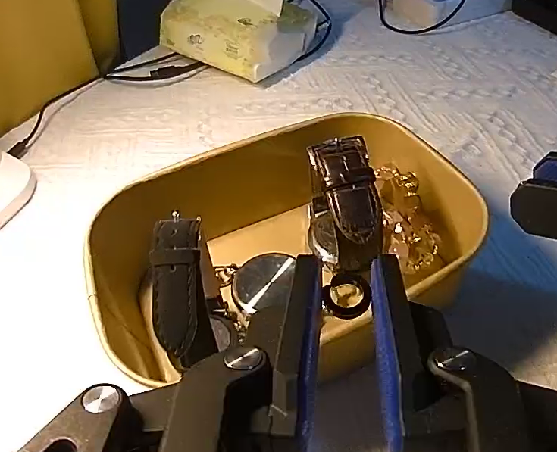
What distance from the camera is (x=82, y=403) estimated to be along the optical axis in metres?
0.074

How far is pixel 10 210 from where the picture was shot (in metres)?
0.292

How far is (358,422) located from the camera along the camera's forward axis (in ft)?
0.599

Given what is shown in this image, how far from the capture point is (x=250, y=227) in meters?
0.258

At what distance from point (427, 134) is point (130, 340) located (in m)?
0.230

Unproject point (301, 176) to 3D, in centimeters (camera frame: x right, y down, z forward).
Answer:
(1.3, -2.7, 25.3)

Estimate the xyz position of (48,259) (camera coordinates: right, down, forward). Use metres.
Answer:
(-0.143, 0.025, 0.266)

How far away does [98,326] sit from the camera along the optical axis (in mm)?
163

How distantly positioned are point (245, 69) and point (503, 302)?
10.21 inches

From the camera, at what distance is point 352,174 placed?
7.35 inches

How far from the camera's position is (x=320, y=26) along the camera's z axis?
442 millimetres

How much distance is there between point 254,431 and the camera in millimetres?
74

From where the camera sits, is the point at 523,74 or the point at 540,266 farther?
the point at 523,74

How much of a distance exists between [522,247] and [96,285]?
0.210 m

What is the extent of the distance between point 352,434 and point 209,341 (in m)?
0.072

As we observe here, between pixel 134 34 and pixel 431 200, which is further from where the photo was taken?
pixel 134 34

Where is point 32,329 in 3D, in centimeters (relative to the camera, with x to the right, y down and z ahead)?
(-13.6, 6.2, 22.9)

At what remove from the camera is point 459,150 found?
28.7 cm

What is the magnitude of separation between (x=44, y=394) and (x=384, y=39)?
400 mm

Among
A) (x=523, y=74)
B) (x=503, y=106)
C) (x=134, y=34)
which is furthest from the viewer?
(x=134, y=34)

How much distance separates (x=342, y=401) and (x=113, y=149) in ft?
0.819

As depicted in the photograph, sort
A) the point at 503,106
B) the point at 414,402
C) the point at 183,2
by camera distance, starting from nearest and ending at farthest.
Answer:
the point at 414,402
the point at 503,106
the point at 183,2

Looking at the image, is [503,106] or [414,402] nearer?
[414,402]
